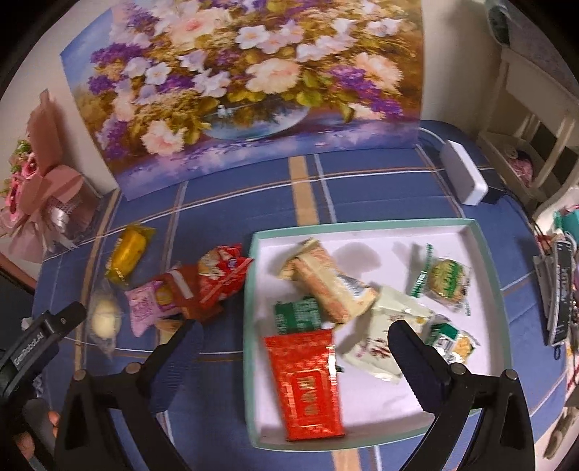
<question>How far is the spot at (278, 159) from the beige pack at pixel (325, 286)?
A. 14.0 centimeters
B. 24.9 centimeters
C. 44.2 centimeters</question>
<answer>B. 24.9 centimeters</answer>
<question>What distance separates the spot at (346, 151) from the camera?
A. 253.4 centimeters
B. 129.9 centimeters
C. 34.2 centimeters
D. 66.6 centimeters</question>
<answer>C. 34.2 centimeters</answer>
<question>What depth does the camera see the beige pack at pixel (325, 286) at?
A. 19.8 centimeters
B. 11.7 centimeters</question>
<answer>A. 19.8 centimeters</answer>
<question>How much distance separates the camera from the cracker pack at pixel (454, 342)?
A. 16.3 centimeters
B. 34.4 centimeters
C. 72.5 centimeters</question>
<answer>A. 16.3 centimeters</answer>
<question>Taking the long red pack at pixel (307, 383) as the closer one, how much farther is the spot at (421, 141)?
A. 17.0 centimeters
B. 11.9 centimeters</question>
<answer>A. 17.0 centimeters</answer>
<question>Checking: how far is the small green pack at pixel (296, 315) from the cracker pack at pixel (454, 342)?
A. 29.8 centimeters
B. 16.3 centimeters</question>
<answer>B. 16.3 centimeters</answer>
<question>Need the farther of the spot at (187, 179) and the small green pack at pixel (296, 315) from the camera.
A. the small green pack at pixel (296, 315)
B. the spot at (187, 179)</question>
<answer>B. the spot at (187, 179)</answer>
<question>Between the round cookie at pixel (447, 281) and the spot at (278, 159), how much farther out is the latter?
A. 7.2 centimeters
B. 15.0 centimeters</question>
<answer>B. 15.0 centimeters</answer>
